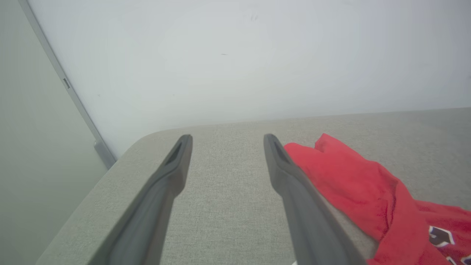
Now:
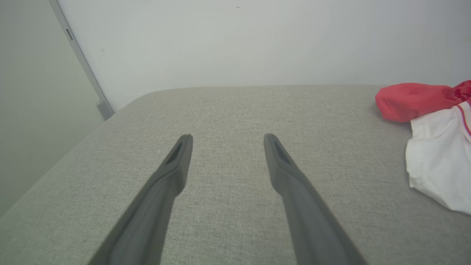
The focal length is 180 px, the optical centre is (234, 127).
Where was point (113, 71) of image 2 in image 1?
[109, 112]
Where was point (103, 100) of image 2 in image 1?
[100, 141]
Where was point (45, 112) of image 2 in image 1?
[45, 160]
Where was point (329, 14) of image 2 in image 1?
[302, 54]
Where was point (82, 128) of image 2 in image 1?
[80, 170]
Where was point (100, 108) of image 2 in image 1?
[98, 150]
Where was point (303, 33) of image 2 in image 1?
[282, 71]
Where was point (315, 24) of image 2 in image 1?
[291, 63]
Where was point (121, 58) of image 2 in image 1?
[117, 101]
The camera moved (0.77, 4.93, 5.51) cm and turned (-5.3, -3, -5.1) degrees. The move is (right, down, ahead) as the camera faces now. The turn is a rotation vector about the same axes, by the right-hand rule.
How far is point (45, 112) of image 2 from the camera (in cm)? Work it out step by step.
Same point in image 1: (45, 160)
Lens distortion: too large to triangulate
Depth by eye ≈ 55.2 cm
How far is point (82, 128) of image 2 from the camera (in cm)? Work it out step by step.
Same point in image 1: (80, 170)
Lens distortion: small
Corrected for the turn = (80, 170) rotated by (5.3, 3, 5.1) degrees = (95, 139)
Shift in x = 95 − 82 = 13 px
Pixels from centre = 95 − 234 = -139 px
Depth = (focal length × move right − pixels from centre × move ahead) ÷ shift = (180 × 0.77 − (-139) × 5.51) ÷ 13 = (138.6 − (-765.89)) ÷ 13 = 904.49 ÷ 13 = 69.6 cm
